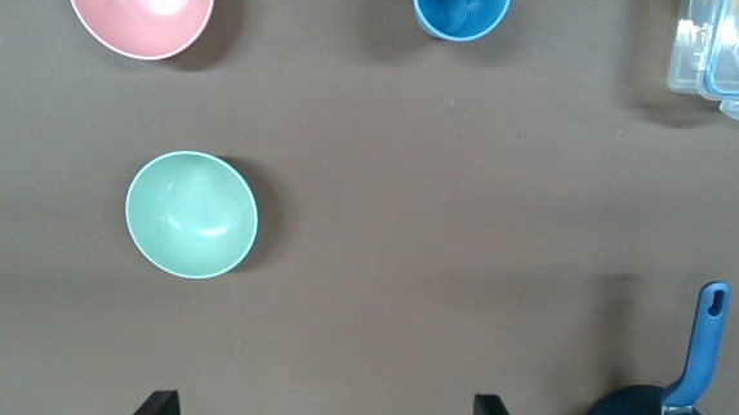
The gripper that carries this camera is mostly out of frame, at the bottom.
[INFO] tool tip to the green bowl seen at <190, 208> along axis: 340 millimeters
[INFO] the green bowl seen at <190, 208> left/right of gripper: Left
